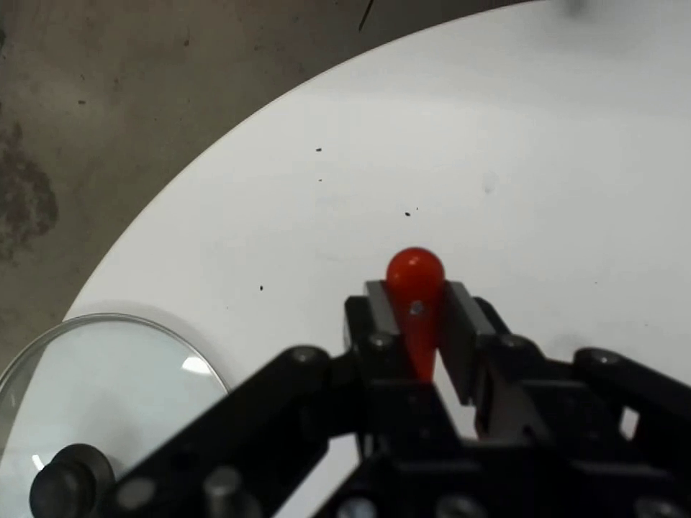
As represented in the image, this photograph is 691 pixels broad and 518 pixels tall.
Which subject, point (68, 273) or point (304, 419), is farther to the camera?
point (68, 273)

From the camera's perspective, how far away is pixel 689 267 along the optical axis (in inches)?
12.85

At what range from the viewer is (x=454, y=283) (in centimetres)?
16.8

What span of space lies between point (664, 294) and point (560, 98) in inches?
5.45

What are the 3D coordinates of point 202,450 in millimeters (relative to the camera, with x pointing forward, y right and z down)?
(89, -25, 33)

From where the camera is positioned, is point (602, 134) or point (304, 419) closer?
point (304, 419)

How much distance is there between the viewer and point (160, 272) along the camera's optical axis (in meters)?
0.407

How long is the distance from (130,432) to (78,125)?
1182mm

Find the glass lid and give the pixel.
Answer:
(136, 388)

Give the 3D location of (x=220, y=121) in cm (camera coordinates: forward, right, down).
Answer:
(123.8, -29.7, -32.6)

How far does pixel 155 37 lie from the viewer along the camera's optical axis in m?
1.311

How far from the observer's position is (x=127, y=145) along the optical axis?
1.292m

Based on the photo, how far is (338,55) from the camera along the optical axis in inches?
46.74

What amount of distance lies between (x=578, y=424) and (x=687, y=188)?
0.296 m

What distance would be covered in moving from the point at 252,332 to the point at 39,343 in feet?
0.595

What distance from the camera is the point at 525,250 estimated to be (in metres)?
0.348

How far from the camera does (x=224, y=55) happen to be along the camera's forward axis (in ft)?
4.124

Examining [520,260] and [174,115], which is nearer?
[520,260]
